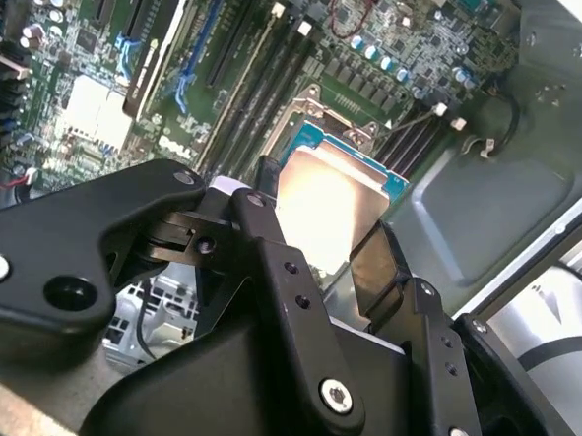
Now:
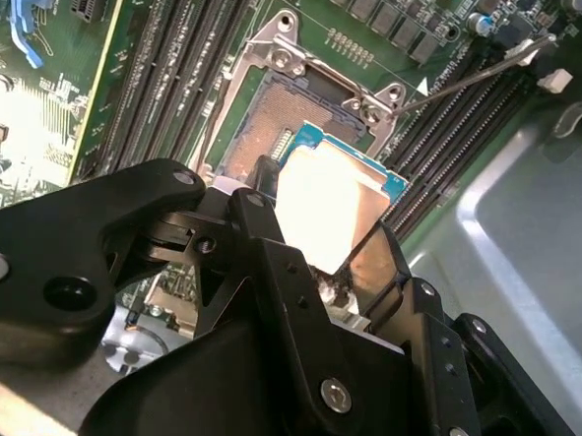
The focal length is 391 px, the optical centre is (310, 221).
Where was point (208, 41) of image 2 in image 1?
[271, 98]
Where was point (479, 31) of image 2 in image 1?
[416, 97]
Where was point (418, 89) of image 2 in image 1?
[385, 125]
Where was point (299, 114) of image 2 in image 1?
hidden
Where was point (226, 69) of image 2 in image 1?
[280, 113]
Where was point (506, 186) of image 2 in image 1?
[437, 182]
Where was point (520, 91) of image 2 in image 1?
[442, 128]
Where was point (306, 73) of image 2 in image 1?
[324, 116]
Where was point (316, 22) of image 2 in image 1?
[330, 90]
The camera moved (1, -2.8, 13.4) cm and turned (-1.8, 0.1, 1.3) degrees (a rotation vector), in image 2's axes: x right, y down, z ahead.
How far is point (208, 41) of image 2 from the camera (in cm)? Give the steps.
In image 1: (271, 98)
Lens distortion: small
Without the rotation = (271, 98) rotated by (1.8, -0.1, -1.3) degrees = (267, 85)
Disparity in x = 267 − 208 = 59 px
Pixels from centre = 267 − 310 = -43 px
Depth = (focal length × move right − pixels from centre × move ahead) / disparity = (391 × 1 − (-43) × 13.4) / 59 = (391 − (-576.2)) / 59 = 967.2 / 59 = 16.4 cm
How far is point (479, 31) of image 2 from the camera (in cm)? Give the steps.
In image 1: (416, 97)
Lens distortion: small
Without the rotation = (416, 97) rotated by (1.8, -0.1, -1.3) degrees = (413, 81)
Disparity in x = 413 − 479 = -66 px
Pixels from centre = 413 − 310 = 103 px
Depth = (focal length × move right − pixels from centre × move ahead) / disparity = (391 × 1 − 103 × 13.4) / (-66) = (391 − 1380.2) / (-66) = -989.2 / (-66) = 15.0 cm
